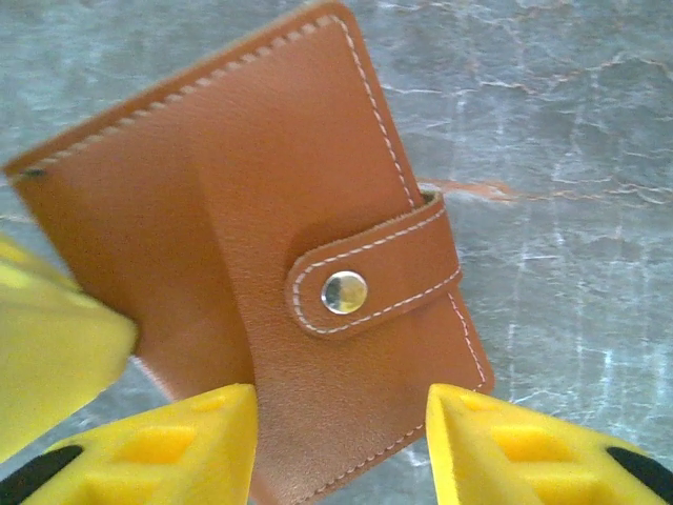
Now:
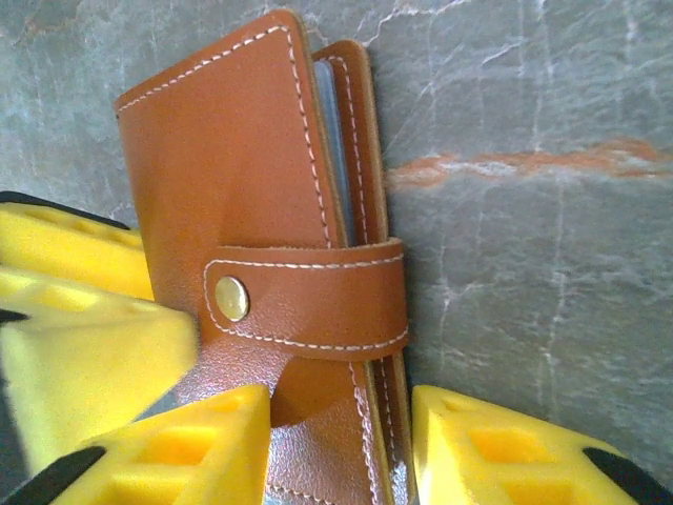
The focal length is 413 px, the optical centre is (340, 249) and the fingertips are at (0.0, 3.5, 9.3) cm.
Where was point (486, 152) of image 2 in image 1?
[424, 177]
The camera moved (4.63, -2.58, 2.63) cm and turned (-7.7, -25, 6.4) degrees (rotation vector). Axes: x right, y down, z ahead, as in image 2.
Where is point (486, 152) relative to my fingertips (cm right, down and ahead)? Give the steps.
In image 1: (424, 177)
Lens distortion: small
Corrected for the turn = (424, 177) rotated by (7.7, 25, -6.4) degrees = (638, 71)
Shift in x = 638 - 486 = 152 px
Pixels from centre = 638 - 340 = 298 px
Depth = (focal length · move right - pixels from centre · move ahead) / shift = (413 · 4.63 - 298 · 2.63) / 152 = (1912.19 - 783.74) / 152 = 1128.45 / 152 = 7.4 cm
Right of the camera = (x - centre x) · depth / focal length = (486 - 340) · 7.4 / 413 = 2.6 cm
Down from the camera = (y - centre y) · depth / focal length = (152 - 249) · 7.4 / 413 = -1.7 cm
Offset = (right, down, depth) - fingertips = (2.6, -1.7, 7.4) - (0.0, 3.5, 9.3) = (2.6, -5.2, -1.9) cm
Would closing now pinch that exact spot? no
